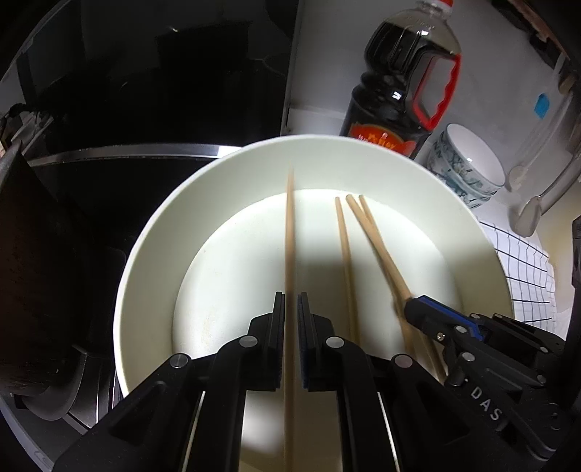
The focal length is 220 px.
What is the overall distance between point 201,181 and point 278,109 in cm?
13.3

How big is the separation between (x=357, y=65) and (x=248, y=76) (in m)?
0.148

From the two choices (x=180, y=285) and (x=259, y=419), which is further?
(x=180, y=285)

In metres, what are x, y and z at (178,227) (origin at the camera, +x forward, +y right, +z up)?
(0.133, -0.074, 0.010)

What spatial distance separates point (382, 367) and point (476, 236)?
0.172m

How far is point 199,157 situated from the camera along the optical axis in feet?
0.823

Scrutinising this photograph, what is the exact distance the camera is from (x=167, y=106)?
0.661ft

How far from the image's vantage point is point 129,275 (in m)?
0.095

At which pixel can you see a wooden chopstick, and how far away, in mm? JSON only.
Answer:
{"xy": [289, 225], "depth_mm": 186}

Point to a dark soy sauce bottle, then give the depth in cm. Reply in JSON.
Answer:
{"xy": [399, 90], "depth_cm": 15.3}

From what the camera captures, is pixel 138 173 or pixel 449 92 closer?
pixel 449 92

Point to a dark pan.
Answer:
(32, 272)

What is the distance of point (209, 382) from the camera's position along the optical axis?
5.5cm

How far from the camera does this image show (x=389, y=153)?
17.5 centimetres

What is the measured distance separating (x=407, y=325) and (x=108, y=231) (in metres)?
0.310

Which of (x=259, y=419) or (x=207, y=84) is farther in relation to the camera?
(x=207, y=84)

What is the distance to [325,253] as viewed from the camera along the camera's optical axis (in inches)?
7.06

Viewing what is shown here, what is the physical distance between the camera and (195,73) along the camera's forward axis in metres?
0.167

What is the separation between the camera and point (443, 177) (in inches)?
9.14

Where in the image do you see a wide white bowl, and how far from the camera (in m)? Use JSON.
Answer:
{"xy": [152, 254], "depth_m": 0.115}

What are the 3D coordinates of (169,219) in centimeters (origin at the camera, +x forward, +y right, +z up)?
(12.3, -7.5, 1.5)
